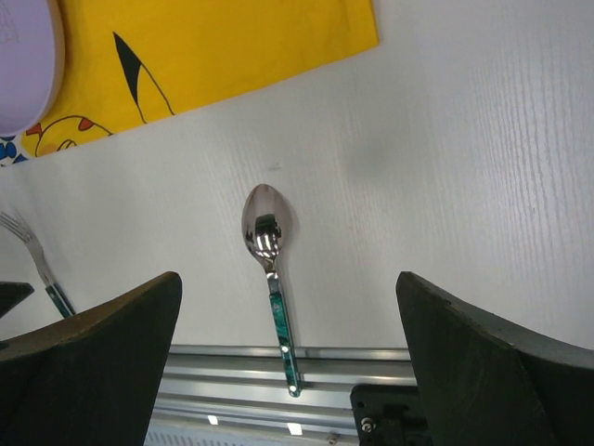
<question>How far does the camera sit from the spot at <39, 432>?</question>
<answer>Roughly 6.8 centimetres</answer>
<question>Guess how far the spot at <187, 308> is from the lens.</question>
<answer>Roughly 38.6 centimetres</answer>
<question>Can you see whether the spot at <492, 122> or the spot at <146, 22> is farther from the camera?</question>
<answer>The spot at <146, 22></answer>
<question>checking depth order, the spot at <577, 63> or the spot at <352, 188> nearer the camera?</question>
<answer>The spot at <577, 63></answer>
